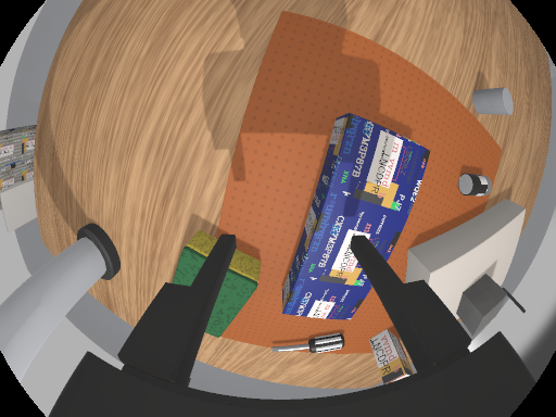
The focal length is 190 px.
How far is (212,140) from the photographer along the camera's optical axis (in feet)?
0.516

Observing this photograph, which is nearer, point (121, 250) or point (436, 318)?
point (436, 318)

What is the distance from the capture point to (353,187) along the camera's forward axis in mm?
131

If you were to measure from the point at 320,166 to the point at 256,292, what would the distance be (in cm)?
15.6

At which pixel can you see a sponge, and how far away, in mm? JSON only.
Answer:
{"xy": [232, 286], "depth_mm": 160}

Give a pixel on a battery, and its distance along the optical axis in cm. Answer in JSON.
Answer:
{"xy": [475, 185], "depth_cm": 13.4}

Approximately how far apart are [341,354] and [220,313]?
0.828 feet

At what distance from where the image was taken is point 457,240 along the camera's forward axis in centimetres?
15.8

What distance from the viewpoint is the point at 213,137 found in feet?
0.512

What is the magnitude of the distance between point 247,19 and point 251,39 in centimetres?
2.7

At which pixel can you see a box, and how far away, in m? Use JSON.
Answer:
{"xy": [351, 206], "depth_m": 0.136}

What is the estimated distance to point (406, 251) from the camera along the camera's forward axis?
0.624ft

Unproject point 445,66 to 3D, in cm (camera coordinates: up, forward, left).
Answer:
(15.9, 11.6, -18.8)

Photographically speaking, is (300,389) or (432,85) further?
(300,389)

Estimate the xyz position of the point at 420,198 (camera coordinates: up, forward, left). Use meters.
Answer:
(0.011, 0.168, -0.153)

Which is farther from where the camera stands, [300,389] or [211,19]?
[300,389]

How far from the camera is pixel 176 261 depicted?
20.2cm

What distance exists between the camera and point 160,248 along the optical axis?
197 millimetres

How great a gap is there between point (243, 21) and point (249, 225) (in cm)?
19.9

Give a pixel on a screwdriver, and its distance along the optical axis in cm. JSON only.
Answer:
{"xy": [316, 344], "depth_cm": 22.5}

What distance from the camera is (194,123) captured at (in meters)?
0.152

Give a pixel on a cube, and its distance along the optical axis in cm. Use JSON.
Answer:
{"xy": [472, 299], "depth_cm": 13.8}
